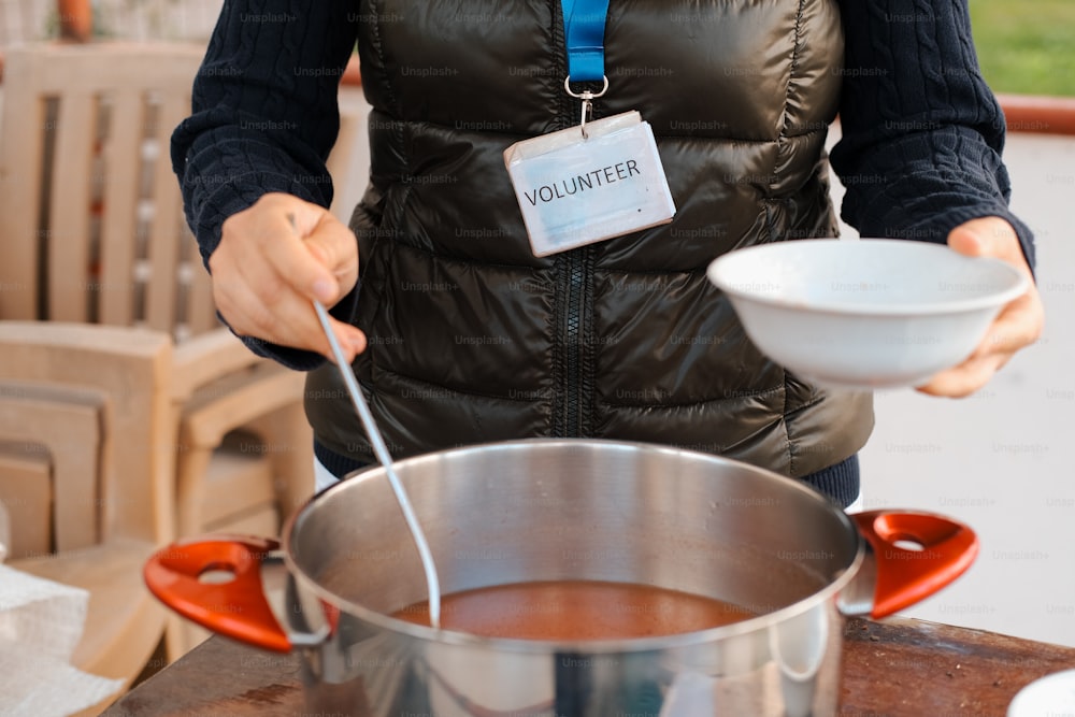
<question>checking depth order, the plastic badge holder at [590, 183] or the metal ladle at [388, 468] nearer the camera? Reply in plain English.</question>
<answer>Of the metal ladle at [388, 468] and the plastic badge holder at [590, 183], the one nearer the lens is the metal ladle.</answer>
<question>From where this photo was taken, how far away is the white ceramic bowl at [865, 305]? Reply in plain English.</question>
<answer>The camera is separated from the white ceramic bowl at [865, 305] by 0.92 metres.</answer>
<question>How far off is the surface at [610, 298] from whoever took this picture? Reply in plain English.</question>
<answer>The camera's distance to the surface at [610, 298] comes out to 1.24 metres.</answer>
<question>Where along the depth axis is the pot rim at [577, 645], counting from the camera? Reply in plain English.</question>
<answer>The distance between the lens and the pot rim at [577, 645] is 0.81 metres.</answer>
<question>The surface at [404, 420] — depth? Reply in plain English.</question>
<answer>The surface at [404, 420] has a depth from the camera of 1.31 metres.</answer>
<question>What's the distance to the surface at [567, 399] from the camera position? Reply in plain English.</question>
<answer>The estimated depth of the surface at [567, 399] from the camera is 1.26 metres.</answer>
